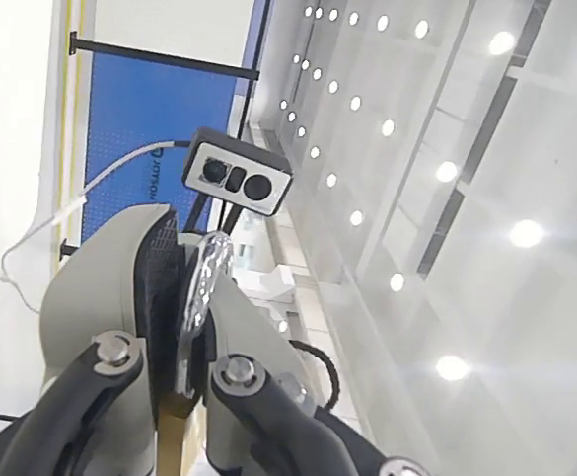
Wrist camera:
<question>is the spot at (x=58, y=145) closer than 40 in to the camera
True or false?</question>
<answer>False.</answer>
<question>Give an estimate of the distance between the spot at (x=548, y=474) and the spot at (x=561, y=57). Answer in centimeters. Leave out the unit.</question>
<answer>577.8</answer>
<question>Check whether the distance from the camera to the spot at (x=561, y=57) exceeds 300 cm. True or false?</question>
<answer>True.</answer>
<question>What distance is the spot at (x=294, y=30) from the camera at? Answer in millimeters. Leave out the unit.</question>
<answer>11161</answer>
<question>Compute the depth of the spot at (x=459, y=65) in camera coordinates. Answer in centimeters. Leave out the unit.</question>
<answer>942.8</answer>
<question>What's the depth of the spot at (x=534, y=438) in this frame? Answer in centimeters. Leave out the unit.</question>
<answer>699.3</answer>
